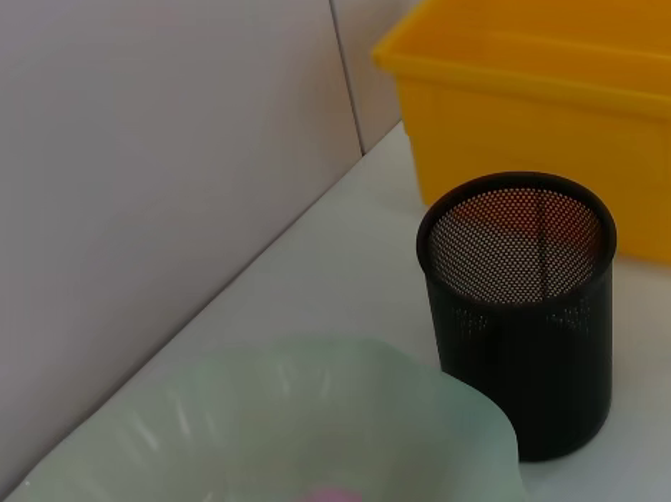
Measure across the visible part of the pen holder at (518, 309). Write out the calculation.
Physical size ≈ 7.5 cm
Edges: (432, 316), (611, 316)
Size in the image = 611 − 432 = 179 px
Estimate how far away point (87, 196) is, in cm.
39.7
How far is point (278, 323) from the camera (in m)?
0.47
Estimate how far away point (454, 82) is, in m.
0.44
